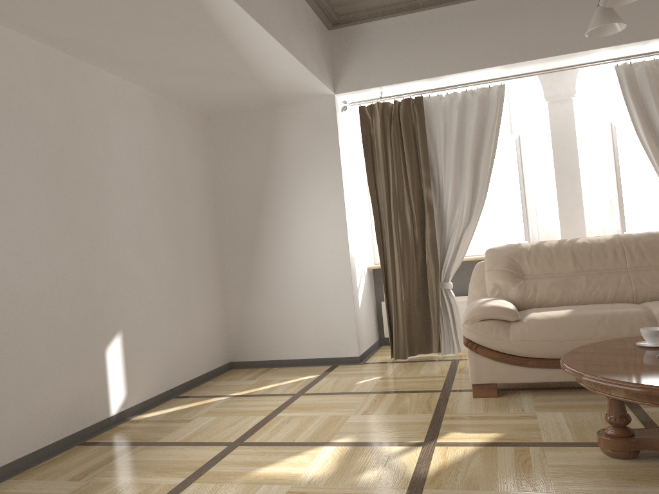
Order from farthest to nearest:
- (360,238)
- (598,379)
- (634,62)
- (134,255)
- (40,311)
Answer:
(360,238) → (634,62) → (134,255) → (40,311) → (598,379)

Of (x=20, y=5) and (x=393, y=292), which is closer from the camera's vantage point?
(x=20, y=5)

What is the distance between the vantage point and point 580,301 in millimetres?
3720

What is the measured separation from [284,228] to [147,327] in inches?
59.7

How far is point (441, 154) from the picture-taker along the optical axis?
15.7 feet

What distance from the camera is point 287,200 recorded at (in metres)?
5.00

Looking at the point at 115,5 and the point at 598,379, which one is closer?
the point at 598,379

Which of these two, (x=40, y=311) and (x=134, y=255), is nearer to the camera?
(x=40, y=311)

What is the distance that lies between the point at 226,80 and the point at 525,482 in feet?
11.0

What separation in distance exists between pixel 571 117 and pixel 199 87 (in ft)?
10.1

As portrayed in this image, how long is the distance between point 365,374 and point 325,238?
1.21m

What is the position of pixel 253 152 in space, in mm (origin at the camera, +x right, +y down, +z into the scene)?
(-679, -839, 5082)

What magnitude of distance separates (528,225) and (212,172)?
2.79 meters

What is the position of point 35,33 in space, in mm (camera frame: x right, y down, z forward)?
(-1622, -1178, 3151)

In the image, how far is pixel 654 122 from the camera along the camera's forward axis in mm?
4381

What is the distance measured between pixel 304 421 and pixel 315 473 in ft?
2.65

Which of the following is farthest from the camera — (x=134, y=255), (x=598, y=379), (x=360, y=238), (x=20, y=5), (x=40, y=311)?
(x=360, y=238)

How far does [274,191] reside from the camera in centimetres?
503

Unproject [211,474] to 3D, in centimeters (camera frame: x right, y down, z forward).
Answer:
(-53, 102, 256)

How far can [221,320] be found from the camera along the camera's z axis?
5.08m

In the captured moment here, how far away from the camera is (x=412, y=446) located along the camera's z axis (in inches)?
105

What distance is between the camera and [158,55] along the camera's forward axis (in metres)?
3.63

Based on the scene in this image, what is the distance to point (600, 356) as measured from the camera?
244 centimetres
